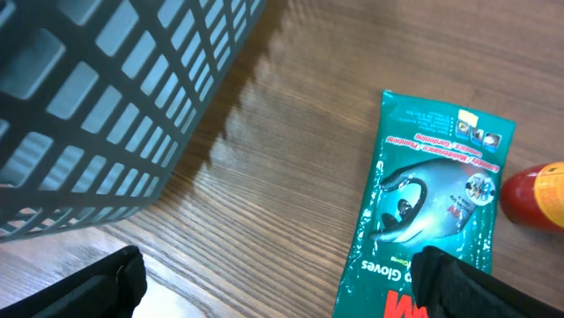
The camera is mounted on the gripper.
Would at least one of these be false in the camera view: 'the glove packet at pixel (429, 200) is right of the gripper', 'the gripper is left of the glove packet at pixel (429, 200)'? no
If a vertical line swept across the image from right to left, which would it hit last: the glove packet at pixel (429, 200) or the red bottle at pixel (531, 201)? the glove packet
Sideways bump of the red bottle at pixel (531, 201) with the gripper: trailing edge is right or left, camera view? left
